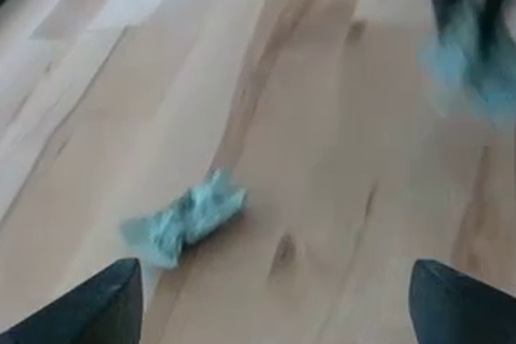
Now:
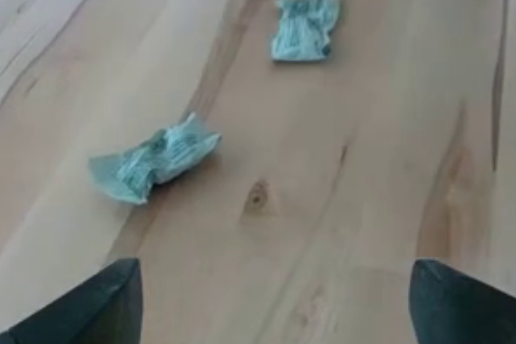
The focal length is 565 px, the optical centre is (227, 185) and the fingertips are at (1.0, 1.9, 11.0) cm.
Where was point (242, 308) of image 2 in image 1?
out of view
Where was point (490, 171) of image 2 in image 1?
out of view
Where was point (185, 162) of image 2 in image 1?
[213, 221]
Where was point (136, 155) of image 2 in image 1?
[165, 216]
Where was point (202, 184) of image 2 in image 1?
[230, 243]
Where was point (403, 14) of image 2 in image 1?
[422, 56]
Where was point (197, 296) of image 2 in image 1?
out of view
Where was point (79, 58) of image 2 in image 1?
[105, 117]
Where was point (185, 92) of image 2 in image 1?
[209, 149]
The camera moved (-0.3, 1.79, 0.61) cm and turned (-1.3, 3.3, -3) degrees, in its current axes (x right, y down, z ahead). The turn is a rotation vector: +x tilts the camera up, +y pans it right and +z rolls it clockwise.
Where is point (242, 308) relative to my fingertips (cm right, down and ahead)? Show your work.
In image 1: out of view, so can't triangulate
Depth ≈ 18.9 cm
Right of the camera = (x − centre x) × depth ÷ focal length = (242 − 227) × 18.9 ÷ 565 = 0.5 cm
Down from the camera = (y − centre y) × depth ÷ focal length = (308 − 185) × 18.9 ÷ 565 = 4.1 cm
Offset = (right, down, depth) − fingertips = (0.5, 4.1, 18.9) − (1.0, 1.9, 11.0) = (-0.5, 2.2, 7.9) cm
If I closed now, would that point be between the fingertips? no
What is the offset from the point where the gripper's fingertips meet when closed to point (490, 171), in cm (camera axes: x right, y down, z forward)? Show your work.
In image 1: out of view, so can't triangulate
Depth ≈ 20.8 cm
Right of the camera = (x − centre x) × depth ÷ focal length = (490 − 227) × 20.8 ÷ 565 = 9.7 cm
Down from the camera = (y − centre y) × depth ÷ focal length = (171 − 185) × 20.8 ÷ 565 = -0.5 cm
Offset = (right, down, depth) − fingertips = (9.7, -0.5, 20.8) − (1.0, 1.9, 11.0) = (8.7, -2.4, 9.8) cm
If I closed now, would that point be between the fingertips? no
